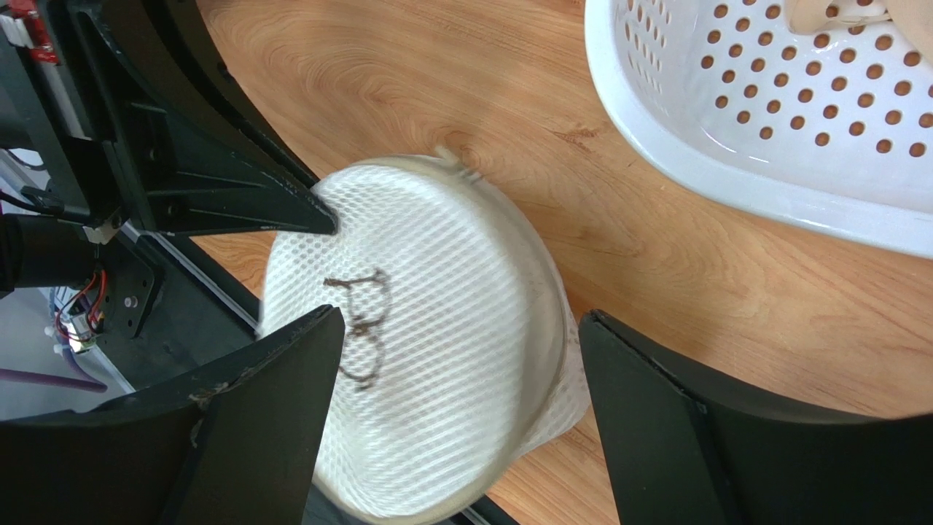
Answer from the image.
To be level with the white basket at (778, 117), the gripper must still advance 0.101 m.
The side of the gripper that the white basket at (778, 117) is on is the right.
